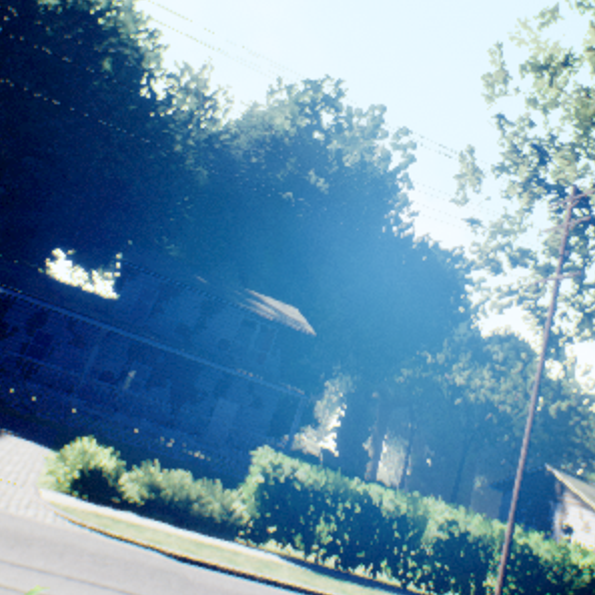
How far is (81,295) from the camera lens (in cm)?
3865

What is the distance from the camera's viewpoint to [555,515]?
4308 centimetres

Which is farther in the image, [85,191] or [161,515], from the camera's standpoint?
[85,191]

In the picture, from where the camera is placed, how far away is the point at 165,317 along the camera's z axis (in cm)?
3673

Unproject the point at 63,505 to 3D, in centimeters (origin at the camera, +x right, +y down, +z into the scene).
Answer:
(-471, 410, 1496)

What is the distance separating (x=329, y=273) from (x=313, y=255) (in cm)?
366

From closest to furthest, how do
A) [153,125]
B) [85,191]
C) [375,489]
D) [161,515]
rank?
1. [161,515]
2. [375,489]
3. [153,125]
4. [85,191]

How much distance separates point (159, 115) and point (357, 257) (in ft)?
83.7

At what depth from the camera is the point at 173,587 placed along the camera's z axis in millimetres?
11507

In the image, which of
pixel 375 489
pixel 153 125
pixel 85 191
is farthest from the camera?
pixel 85 191

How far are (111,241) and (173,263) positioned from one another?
13.3 meters

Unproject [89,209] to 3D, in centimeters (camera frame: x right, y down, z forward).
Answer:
(-1582, -730, 5155)

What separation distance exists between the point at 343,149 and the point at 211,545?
4808 centimetres

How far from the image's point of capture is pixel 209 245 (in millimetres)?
63951

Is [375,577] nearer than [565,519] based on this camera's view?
Yes

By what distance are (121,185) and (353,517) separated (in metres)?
33.7

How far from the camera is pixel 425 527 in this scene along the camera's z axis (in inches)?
744

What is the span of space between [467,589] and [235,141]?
5613cm

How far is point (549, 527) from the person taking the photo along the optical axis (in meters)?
43.3

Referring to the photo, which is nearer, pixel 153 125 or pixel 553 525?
pixel 553 525

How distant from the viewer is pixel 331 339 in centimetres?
6517

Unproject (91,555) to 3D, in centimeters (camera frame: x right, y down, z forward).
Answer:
(-325, 404, 1187)

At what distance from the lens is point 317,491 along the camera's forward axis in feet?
60.4
